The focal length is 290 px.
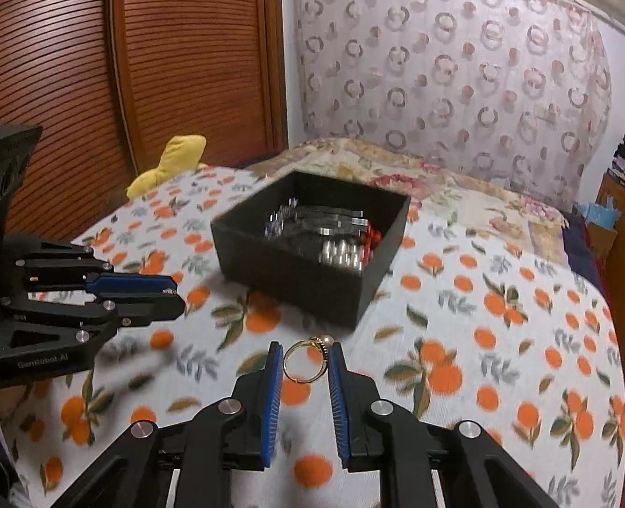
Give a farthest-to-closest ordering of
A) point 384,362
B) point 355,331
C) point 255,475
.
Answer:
point 355,331, point 384,362, point 255,475

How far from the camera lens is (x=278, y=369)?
0.100m

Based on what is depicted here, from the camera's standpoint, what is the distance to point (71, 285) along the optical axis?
0.440 feet

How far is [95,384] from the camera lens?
15.6 centimetres

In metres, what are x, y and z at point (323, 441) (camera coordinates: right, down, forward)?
(0.007, 0.106, 0.139)

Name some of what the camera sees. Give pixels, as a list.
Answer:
- wooden slatted door (74, 83)
- gold ring (305, 362)

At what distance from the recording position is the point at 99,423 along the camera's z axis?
0.132 m

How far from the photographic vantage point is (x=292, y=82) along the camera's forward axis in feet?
6.654

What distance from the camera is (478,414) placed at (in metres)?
0.142

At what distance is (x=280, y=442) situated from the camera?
0.138 metres

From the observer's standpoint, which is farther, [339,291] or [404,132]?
[404,132]

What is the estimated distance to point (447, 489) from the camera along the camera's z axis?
0.052m

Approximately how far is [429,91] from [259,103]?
3.965ft

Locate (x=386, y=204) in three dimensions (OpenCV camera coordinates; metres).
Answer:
(0.070, -0.048, 0.266)

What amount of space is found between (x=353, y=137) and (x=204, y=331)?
2.183 m

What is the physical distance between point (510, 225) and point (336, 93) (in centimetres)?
165.4

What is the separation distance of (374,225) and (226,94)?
41.38 inches
